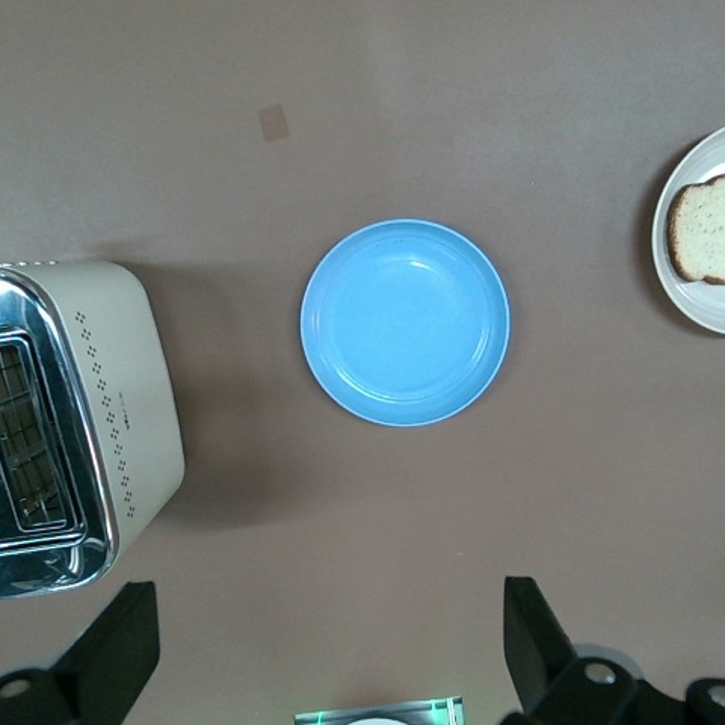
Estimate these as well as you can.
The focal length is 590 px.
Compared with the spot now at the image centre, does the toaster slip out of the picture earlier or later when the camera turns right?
earlier

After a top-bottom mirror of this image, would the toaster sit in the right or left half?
left

